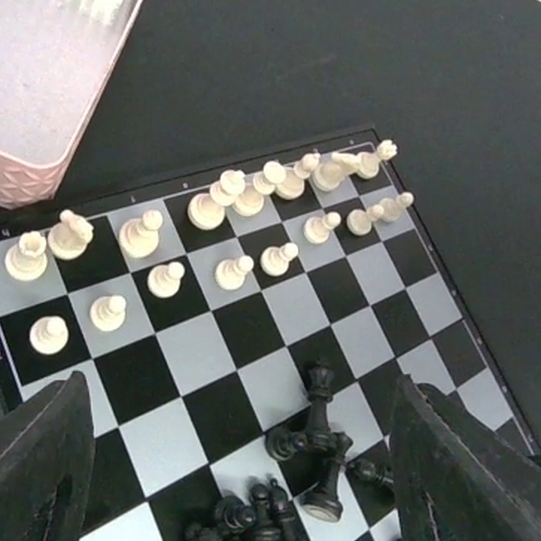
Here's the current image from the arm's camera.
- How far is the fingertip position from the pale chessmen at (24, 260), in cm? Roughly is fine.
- 18 cm from the fingertips.
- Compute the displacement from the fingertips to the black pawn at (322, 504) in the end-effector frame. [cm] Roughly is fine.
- The black pawn at (322, 504) is 3 cm right, 16 cm down and 11 cm forward.
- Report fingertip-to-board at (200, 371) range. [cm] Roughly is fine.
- Close to 19 cm.
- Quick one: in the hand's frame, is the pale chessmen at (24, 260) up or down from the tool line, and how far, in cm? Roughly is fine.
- The up/down move of the end effector in its own frame that lines it up with the pale chessmen at (24, 260) is 5 cm down.
